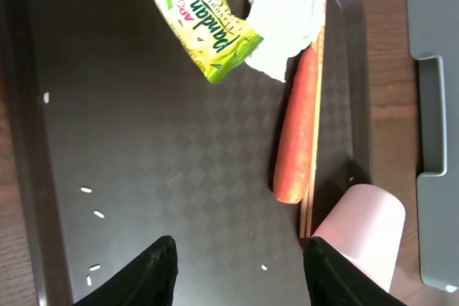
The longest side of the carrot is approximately 137 mm.
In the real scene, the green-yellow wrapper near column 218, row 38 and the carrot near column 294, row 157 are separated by 112 mm, point to point.
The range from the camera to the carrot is 232 mm.
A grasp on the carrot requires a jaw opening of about 27 mm.
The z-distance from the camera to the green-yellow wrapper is 209 mm.
